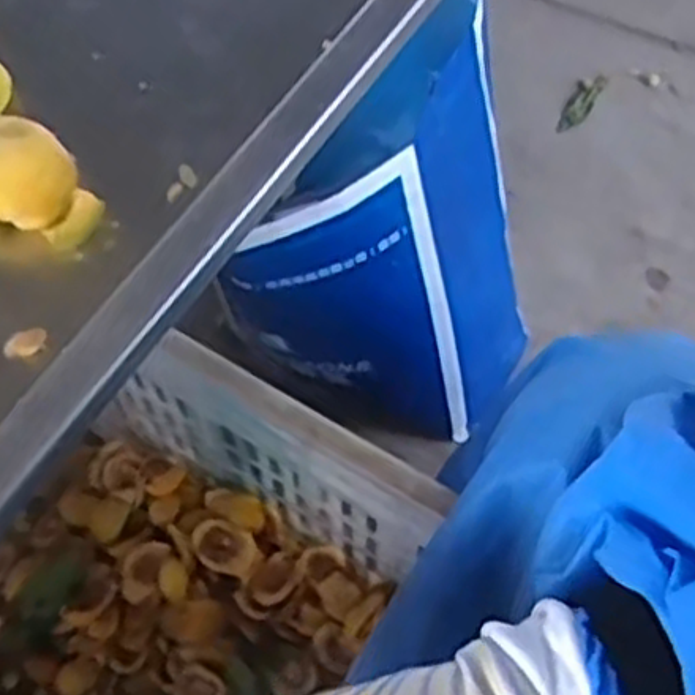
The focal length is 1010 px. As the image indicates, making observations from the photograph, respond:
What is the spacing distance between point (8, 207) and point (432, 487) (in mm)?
251

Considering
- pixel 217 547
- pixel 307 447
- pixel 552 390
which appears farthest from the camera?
pixel 217 547

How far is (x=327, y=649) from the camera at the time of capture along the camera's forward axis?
654 millimetres

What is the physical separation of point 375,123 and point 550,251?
21.6 centimetres

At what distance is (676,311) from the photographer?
0.862 m

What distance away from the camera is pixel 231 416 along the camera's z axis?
22.88 inches

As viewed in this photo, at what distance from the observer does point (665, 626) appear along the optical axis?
1.030 ft

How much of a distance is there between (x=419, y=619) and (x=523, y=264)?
1.749 ft

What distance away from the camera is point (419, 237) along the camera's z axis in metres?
0.621

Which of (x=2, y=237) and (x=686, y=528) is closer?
(x=686, y=528)

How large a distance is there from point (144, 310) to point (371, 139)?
42.6 centimetres

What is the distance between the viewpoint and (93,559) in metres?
0.695

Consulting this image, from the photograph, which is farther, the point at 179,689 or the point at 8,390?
the point at 179,689

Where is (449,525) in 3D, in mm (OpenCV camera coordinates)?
(42, 73, 417)

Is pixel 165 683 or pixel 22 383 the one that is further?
pixel 165 683

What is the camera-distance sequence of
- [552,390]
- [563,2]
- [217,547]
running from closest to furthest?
[552,390] → [217,547] → [563,2]

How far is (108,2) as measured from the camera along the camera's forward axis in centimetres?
53.9

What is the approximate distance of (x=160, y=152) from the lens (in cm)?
49.5

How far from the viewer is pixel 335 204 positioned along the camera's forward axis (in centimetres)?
57.3

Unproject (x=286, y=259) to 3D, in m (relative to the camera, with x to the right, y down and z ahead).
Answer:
(-0.035, -0.051, 0.589)

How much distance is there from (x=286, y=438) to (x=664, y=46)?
642mm

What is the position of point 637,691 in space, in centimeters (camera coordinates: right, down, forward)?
(9.1, 10.7, 31.7)

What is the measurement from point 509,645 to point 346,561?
1.065 feet
